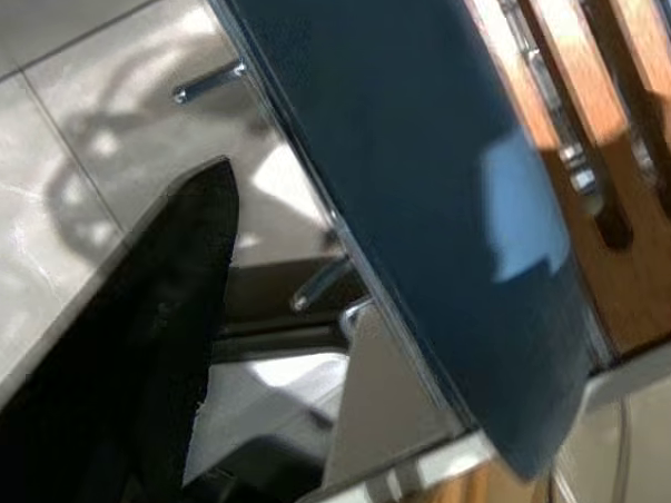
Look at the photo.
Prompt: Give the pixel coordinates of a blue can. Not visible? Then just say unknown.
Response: unknown

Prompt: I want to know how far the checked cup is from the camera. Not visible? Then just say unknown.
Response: unknown

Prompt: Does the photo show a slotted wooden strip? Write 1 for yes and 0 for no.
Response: 1

